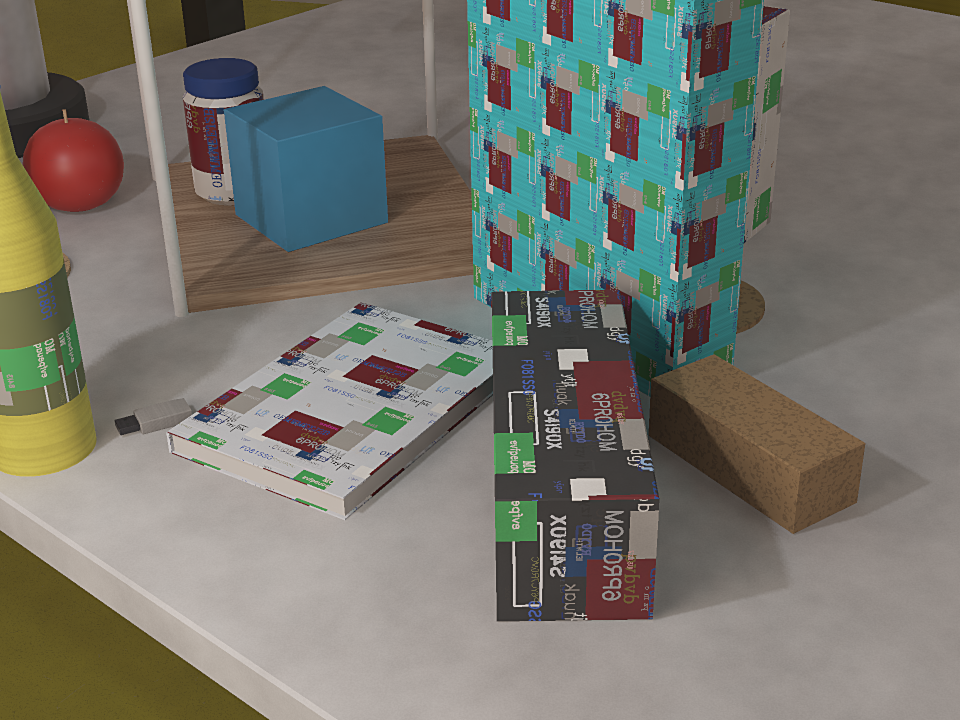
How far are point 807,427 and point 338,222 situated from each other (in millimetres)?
413

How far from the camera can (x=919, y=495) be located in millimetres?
752

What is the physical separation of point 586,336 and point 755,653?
0.660ft

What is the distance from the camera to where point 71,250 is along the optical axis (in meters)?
1.040

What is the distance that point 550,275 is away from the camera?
0.883 metres

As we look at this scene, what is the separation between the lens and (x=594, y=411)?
697 mm

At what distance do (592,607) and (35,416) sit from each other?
325mm

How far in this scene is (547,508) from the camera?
25.02 inches

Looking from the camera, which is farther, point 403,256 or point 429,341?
point 403,256

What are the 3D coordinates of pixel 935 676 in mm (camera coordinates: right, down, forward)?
(205, 143, 632)

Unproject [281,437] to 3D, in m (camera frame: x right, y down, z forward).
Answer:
(-0.111, 0.043, 0.786)

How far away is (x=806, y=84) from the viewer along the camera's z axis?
52.46 inches

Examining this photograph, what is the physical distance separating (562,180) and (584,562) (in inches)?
10.96

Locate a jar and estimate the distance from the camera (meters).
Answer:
[208,120], 1.038 meters

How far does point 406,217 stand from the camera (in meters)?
1.052

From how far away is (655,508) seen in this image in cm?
63.5

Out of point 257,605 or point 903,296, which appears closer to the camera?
point 257,605

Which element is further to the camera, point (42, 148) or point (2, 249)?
point (42, 148)
